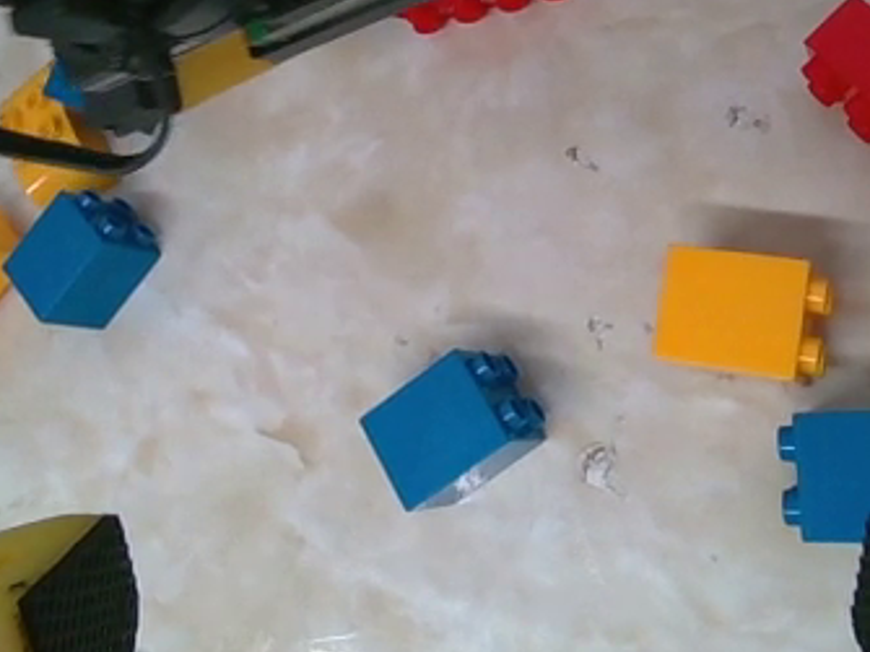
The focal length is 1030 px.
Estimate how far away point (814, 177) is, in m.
0.301
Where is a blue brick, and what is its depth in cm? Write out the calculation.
Location: (453, 429)
Opposite edges: (385, 471), (521, 380)
Apparent size = √((521 − 385)² + (471 − 380)²) = 164 px
True size ≈ 5.1 cm
Distance = focal length × true size ÷ apparent size = 1030 × 5.1 ÷ 164 = 32.0 cm
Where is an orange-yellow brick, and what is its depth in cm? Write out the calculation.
Location: (744, 315)
Opposite edges: (657, 302), (825, 323)
Apparent size = √((825 − 657)² + (323 − 302)²) = 169 px
True size ≈ 4.5 cm
Distance = focal length × true size ÷ apparent size = 1030 × 4.5 ÷ 169 = 27.4 cm
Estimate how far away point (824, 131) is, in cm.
30.3
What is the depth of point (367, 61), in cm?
37.2
